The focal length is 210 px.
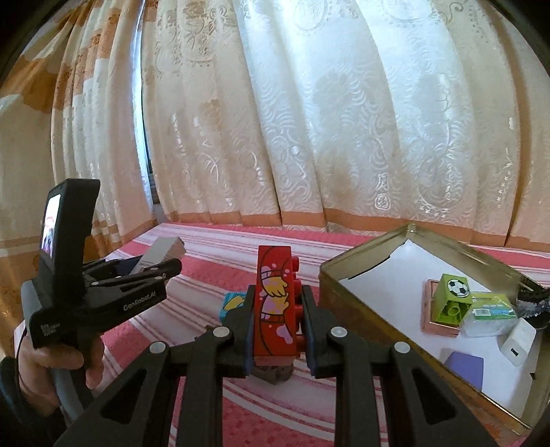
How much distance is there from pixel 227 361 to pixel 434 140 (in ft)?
1.278

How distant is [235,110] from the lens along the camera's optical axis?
0.341 m

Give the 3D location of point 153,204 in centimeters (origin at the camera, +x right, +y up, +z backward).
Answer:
(-40.2, 10.5, -59.8)

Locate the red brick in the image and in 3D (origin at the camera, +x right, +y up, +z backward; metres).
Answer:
[275,303], at (-0.001, -0.032, -0.097)

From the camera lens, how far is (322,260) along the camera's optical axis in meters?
0.320

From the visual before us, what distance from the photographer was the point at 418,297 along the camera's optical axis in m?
0.204

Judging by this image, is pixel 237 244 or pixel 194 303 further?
pixel 237 244

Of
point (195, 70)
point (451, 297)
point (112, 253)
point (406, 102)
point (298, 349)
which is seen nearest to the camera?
point (298, 349)

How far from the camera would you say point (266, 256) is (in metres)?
0.116

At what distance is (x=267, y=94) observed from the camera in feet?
0.975

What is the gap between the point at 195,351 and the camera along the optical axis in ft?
0.210

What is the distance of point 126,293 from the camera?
0.115 meters

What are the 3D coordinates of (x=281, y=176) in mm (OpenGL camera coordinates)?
(7, 110, -377)

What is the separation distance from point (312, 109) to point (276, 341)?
1.295ft

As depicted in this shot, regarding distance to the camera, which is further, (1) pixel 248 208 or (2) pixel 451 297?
(1) pixel 248 208

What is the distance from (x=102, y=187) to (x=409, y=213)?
0.890m

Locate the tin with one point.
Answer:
(361,296)

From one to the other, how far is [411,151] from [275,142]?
24.2 cm

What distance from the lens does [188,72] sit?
33.6 centimetres
